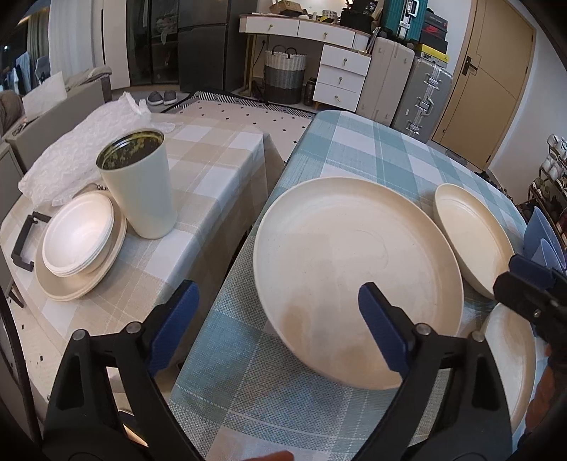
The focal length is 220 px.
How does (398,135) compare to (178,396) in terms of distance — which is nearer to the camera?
(178,396)

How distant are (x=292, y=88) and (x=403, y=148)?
1446 mm

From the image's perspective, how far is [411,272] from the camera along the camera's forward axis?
17.4cm

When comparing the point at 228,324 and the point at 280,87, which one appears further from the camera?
the point at 280,87

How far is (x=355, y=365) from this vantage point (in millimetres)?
121

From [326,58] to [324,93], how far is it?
291mm

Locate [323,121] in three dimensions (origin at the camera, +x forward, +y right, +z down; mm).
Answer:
(375, 85, -188)

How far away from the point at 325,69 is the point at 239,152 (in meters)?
1.349

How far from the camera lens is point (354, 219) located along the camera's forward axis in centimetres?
20.6

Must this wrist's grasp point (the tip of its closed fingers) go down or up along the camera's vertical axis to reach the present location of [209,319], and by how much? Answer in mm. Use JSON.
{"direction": "down", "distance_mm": 33}

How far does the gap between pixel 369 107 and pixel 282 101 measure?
2.241ft

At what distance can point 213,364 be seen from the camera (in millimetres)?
115

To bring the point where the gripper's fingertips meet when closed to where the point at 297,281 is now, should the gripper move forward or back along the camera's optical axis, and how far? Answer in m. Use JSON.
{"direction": "forward", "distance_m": 0.034}

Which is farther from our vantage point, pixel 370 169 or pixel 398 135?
pixel 398 135

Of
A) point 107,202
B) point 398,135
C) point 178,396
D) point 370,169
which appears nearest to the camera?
point 178,396

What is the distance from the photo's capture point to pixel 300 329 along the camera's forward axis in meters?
0.139

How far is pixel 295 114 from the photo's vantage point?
57.13 inches

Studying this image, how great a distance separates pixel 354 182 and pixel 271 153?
0.340m

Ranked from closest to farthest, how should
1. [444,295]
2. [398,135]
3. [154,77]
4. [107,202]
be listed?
[444,295], [107,202], [398,135], [154,77]

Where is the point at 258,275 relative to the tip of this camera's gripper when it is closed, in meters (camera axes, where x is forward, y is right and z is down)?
(0.005, -0.012, -0.001)

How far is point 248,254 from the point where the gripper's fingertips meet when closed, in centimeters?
5.1

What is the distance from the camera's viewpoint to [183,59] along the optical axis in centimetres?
136.4

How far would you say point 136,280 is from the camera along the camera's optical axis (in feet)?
0.729

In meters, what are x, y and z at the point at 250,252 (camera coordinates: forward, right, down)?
(0.176, -0.022, 0.025)

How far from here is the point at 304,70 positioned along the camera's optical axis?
1.444 m

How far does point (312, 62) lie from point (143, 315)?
1.956 meters

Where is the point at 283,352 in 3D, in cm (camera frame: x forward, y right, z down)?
(12.7, 0.4, 8.7)
